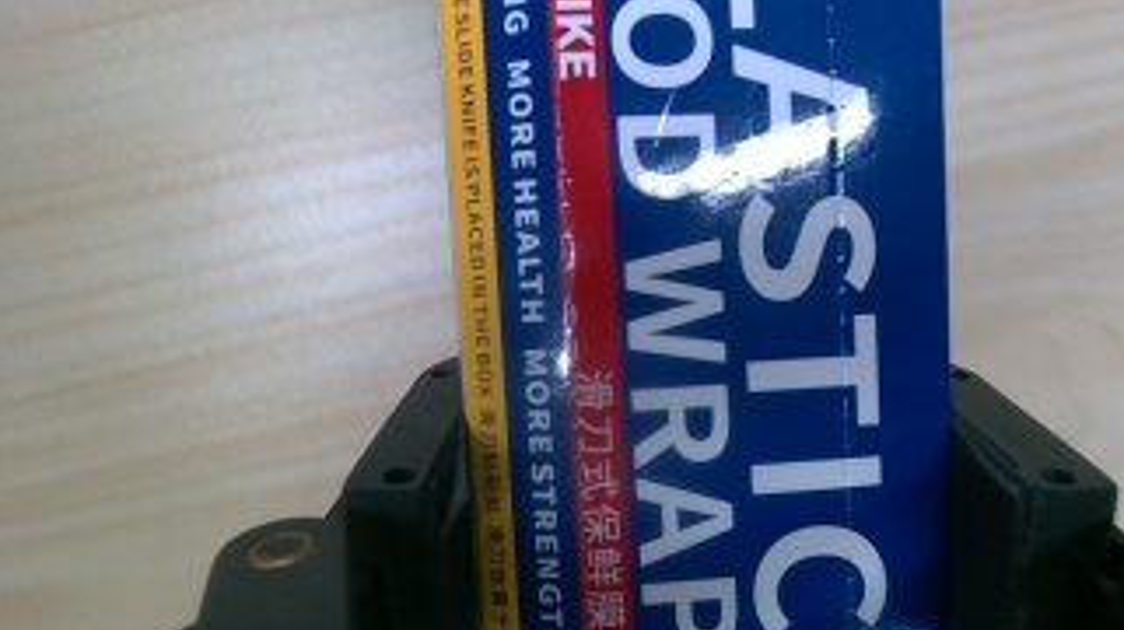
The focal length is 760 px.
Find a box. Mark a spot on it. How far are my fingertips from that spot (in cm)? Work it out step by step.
Where the fingertips would meet: at (681, 411), depth ~ 11.4 cm
Box: at (695, 155), depth ~ 8.0 cm
Forward = object depth - fingertip depth = 8.0 - 11.4 = -3.4 cm
Right of the fingertips ~ -0.1 cm
Down from the fingertips ~ -2.9 cm
Straight-line distance = sqrt(forward**2 + right**2 + down**2) = sqrt((-3.4)**2 + (-0.1)**2 + (-2.9)**2) = 4.5 cm
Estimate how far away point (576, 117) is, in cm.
7.9
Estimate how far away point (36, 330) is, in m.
0.128
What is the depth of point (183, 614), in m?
0.138
